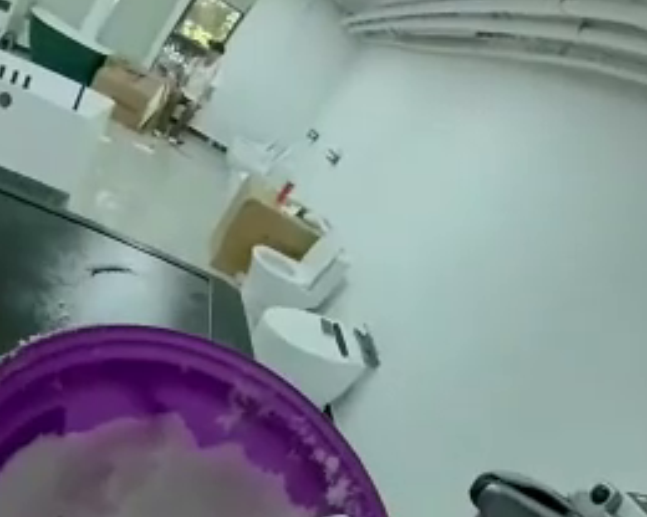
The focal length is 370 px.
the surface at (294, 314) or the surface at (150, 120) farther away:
The surface at (150, 120).
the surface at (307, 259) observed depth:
9.4 ft.
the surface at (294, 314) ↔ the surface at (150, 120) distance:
11.8 ft.
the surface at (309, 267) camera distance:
9.1 ft.
